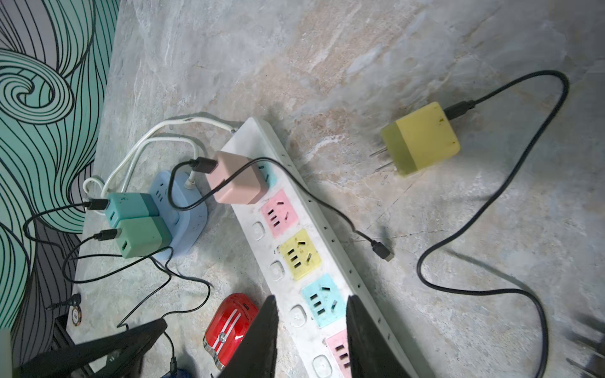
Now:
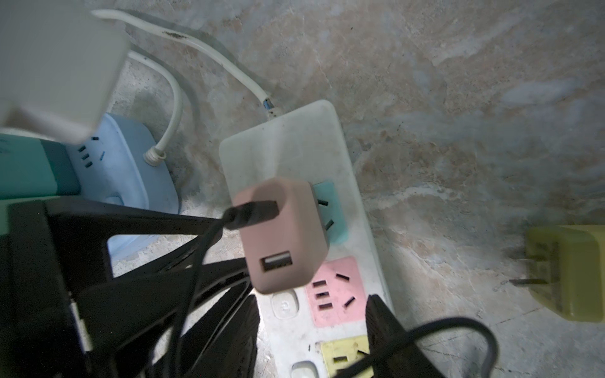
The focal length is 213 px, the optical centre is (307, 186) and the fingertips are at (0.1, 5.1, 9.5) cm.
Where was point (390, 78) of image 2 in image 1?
[290, 90]
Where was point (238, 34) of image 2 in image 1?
[217, 105]
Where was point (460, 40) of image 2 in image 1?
[317, 54]
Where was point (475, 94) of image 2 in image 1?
[333, 77]
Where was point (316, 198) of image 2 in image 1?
[255, 164]
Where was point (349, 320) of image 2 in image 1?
[289, 225]
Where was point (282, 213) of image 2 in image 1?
[219, 164]
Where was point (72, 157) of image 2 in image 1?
[154, 199]
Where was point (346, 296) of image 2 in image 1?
[284, 213]
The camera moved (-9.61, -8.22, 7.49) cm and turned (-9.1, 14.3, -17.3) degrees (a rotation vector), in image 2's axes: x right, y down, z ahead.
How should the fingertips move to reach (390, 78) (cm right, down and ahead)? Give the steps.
Match in image 1: (290, 90)
Lens distortion: small
Corrected for the turn = (290, 90) rotated by (9.1, -14.3, 17.3) degrees = (270, 32)
Parallax in x = 270 − 390 = -120 px
Pixels from centre = 270 − 307 = -37 px
Depth = (focal length × move right − pixels from centre × move ahead) ÷ parallax = (213 × (-9.61) − (-37) × 7.49) ÷ (-120) = (-2046.93 − (-277.13)) ÷ (-120) = -1769.8 ÷ (-120) = 14.7 cm
Right of the camera ≈ 5.8 cm
Down from the camera ≈ -7.0 cm
Offset = (right, down, depth) − fingertips = (5.8, -7.0, 14.7) − (0.1, 5.1, 9.5) = (5.7, -12.1, 5.2) cm
Between the fingers? no
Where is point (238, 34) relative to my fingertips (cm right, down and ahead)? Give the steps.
Match in image 1: (217, 105)
Lens distortion: small
Corrected for the turn = (217, 105) rotated by (9.1, -14.3, 17.3) degrees = (176, 9)
Parallax in x = 176 − 238 = -62 px
Pixels from centre = 176 − 307 = -131 px
Depth = (focal length × move right − pixels from centre × move ahead) ÷ parallax = (213 × (-9.61) − (-131) × 7.49) ÷ (-62) = (-2046.93 − (-981.19)) ÷ (-62) = -1065.74 ÷ (-62) = 17.2 cm
Right of the camera ≈ -5.6 cm
Down from the camera ≈ -11.5 cm
Offset = (right, down, depth) − fingertips = (-5.6, -11.5, 17.2) − (0.1, 5.1, 9.5) = (-5.7, -16.6, 7.7) cm
Between the fingers? no
